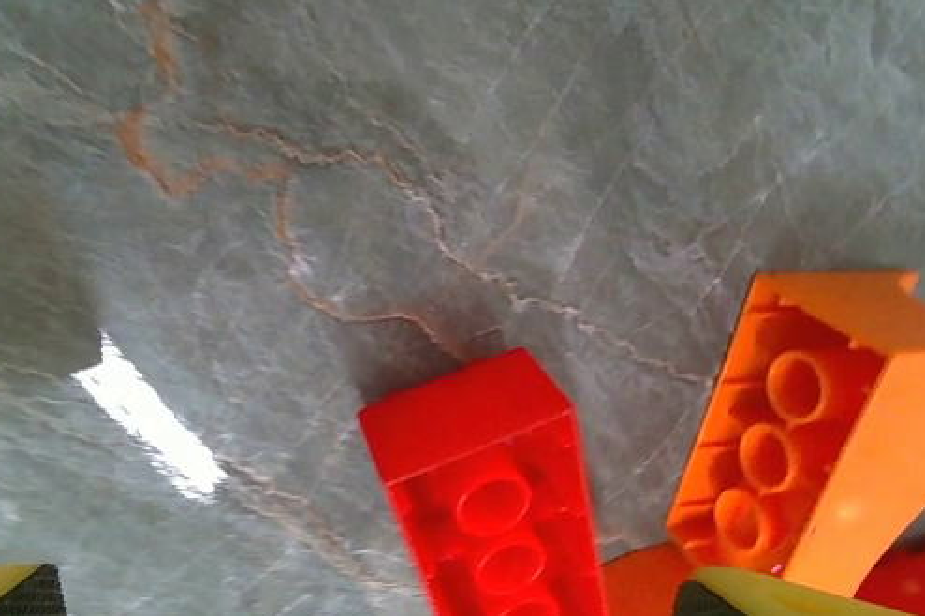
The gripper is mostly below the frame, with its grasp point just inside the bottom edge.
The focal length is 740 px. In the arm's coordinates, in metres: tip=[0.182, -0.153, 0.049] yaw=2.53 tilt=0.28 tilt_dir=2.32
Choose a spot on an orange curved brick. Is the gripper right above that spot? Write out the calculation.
Orange curved brick: at (807, 431)
Where the gripper would land: (303, 415)
Gap right in the image ≈ 0.087 m
Gap up in the image ≈ -0.005 m
Image right, in the arm's axes = (cos(yaw), sin(yaw)) = (cos(2.53), sin(2.53)) = (-0.819, 0.574)
Image up, in the arm's axes = (-sin(yaw), cos(yaw)) = (-0.574, -0.819)
Move = gap right × image right + gap up × image up = 0.087 × (-0.819, 0.574) + (-0.005) × (-0.574, -0.819) = (-0.068, 0.054) m
New position = tip + move = (0.182, -0.153) + (-0.068, 0.054) = (0.114, -0.099) m
Length of the move = √((-0.068)² + 0.054²) = 0.087 m
Lined up (within 0.02 m)? 0.087 ≥ 0.02, so no
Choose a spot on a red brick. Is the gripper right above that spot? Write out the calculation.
Red brick: at (495, 513)
Where the gripper would land: (303, 415)
Gap right in the image ≈ 0.027 m
Gap up in the image ≈ -0.011 m
Image right, in the arm's axes = (cos(yaw), sin(yaw)) = (cos(2.53), sin(2.53)) = (-0.819, 0.574)
Image up, in the arm's axes = (-sin(yaw), cos(yaw)) = (-0.574, -0.819)
Move = gap right × image right + gap up × image up = 0.027 × (-0.819, 0.574) + (-0.011) × (-0.574, -0.819) = (-0.016, 0.025) m
New position = tip + move = (0.182, -0.153) + (-0.016, 0.025) = (0.166, -0.128) m
Length of the move = √((-0.016)² + 0.025²) = 0.030 m
Lined up (within 0.02 m)? 0.030 ≥ 0.02, so no
